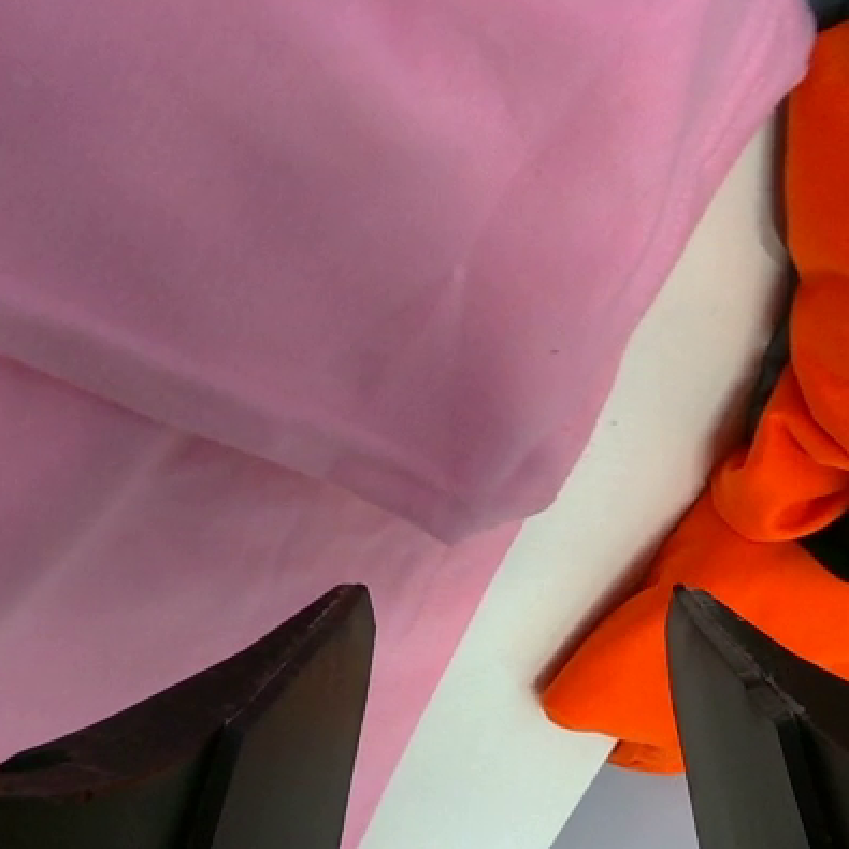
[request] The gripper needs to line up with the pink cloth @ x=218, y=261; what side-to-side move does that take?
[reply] 4 cm left
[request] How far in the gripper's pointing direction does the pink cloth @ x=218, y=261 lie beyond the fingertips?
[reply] Approximately 2 cm
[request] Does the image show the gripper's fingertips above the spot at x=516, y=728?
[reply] Yes
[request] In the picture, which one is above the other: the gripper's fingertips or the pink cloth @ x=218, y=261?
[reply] The pink cloth @ x=218, y=261
